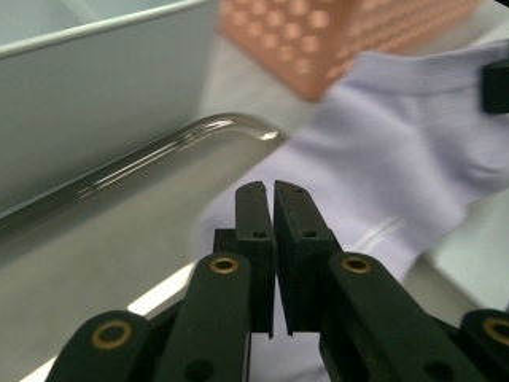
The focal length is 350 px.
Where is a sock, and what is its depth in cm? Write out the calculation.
Pixel: (401, 155)
Edge pixels: (320, 109), (433, 243)
Span in pixels = √((433 - 320)² + (243 - 109)²) = 175 px
Real span ≈ 8.4 cm
Distance = focal length × real span / span in pixels = 350 × 8.4 / 175 = 16.8 cm
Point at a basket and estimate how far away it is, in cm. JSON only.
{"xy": [306, 35], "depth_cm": 20.4}
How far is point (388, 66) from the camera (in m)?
0.15
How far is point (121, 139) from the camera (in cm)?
16.7
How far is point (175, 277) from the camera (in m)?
0.15
